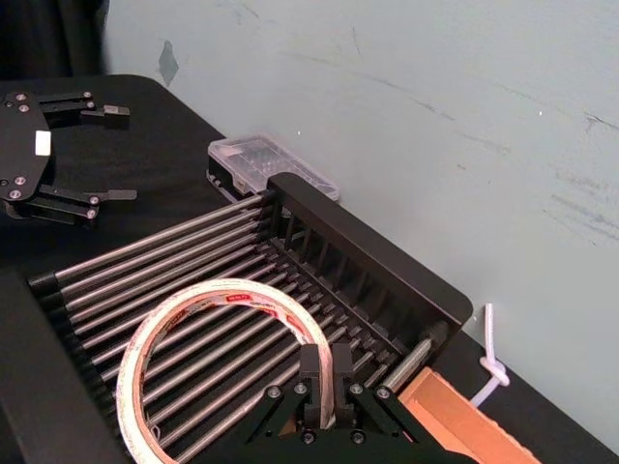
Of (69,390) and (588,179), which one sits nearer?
(69,390)

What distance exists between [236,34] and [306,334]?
483mm

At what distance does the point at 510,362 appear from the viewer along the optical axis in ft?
1.20

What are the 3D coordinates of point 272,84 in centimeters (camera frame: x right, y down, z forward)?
(-5.2, -20.1, 49.9)

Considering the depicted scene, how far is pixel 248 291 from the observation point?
0.19 m

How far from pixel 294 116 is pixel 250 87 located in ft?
0.33

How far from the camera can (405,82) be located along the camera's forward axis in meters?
0.36

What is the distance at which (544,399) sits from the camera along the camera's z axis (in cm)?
33.9

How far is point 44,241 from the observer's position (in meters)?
0.37

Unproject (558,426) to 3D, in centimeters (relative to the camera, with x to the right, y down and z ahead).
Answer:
(21.0, 16.1, 32.1)

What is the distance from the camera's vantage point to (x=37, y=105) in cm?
26.9

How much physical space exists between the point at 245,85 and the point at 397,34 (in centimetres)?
26.4

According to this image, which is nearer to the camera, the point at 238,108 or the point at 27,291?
the point at 27,291

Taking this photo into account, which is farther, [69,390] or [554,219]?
[554,219]

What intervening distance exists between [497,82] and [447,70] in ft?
0.15

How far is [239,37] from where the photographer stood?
0.52m

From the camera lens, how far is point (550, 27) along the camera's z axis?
0.861 feet

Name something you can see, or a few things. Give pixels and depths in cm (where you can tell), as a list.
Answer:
- crate [368,251]: 31.1 cm
- ring [227,288]
